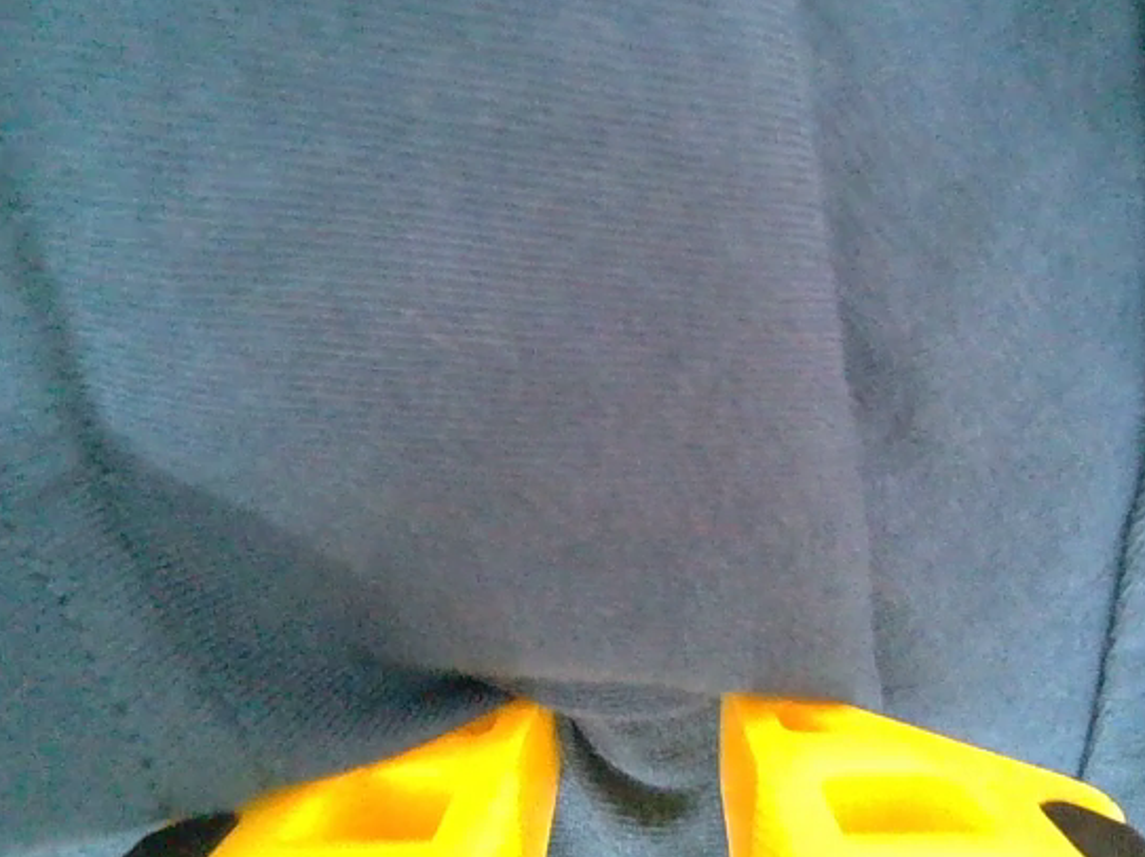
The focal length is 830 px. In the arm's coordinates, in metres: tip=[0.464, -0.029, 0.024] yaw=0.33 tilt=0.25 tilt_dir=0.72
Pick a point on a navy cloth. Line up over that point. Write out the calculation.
Navy cloth: pixel (620, 311)
Going straight down, the gripper lands at: (635, 721)
Error right in the image ≈ -0.003 m
Error up in the image ≈ 0.050 m
Image right, in the arm's axes = (cos(yaw), sin(yaw)) = (cos(0.33), sin(0.33)) = (0.946, 0.324)
Image up, in the arm's axes = (-sin(yaw), cos(yaw)) = (-0.324, 0.946)
Move = error right × image right + error up × image up = -0.003 × (0.946, 0.324) + 0.050 × (-0.324, 0.946) = (-0.019, 0.046) m
New position = tip + move = (0.464, -0.029) + (-0.019, 0.046) = (0.445, 0.017) m
Length of the move = √((-0.019)² + 0.046²) = 0.050 m
Lined up already (within 0.02 m)? 0.050 ≥ 0.02, so no
